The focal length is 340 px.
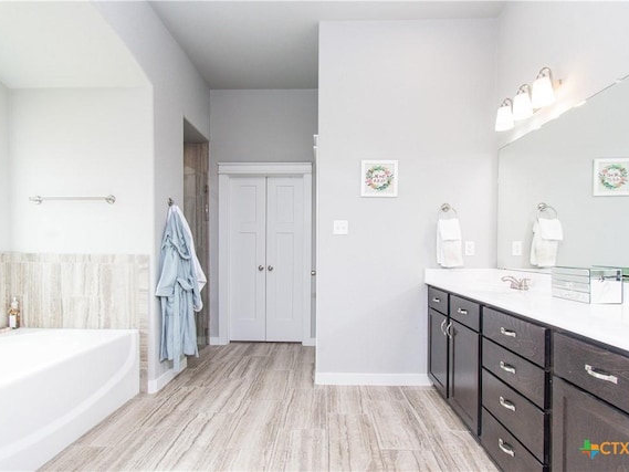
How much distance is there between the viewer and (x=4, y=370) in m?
2.18

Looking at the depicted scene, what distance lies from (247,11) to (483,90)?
6.24 ft

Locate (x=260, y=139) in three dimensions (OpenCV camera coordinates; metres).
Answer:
(-0.60, -1.07, 3.83)

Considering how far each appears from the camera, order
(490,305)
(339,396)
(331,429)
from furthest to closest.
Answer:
1. (339,396)
2. (331,429)
3. (490,305)

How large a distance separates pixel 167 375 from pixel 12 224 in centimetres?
161

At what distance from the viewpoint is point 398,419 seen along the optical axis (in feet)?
6.98

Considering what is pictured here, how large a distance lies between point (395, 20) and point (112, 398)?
3374 millimetres

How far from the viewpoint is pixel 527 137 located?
226 centimetres

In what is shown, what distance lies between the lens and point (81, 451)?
6.00ft

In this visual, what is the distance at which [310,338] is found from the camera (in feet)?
12.3

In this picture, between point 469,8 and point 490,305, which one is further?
point 469,8

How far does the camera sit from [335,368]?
269cm

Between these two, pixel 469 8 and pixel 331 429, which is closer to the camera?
pixel 331 429

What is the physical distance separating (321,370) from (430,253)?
1259 mm

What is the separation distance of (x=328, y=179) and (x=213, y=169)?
173 cm

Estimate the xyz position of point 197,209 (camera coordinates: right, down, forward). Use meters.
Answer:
(-1.31, -0.30, 3.85)

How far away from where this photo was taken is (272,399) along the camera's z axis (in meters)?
2.43

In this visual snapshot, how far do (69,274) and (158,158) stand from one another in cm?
107

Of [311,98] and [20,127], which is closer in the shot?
[20,127]

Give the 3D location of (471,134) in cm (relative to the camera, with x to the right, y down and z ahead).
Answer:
(123, -79, 265)

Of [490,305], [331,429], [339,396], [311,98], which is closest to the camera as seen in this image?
[490,305]

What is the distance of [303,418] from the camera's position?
2.16 m

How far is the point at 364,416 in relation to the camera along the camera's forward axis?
2.17 m
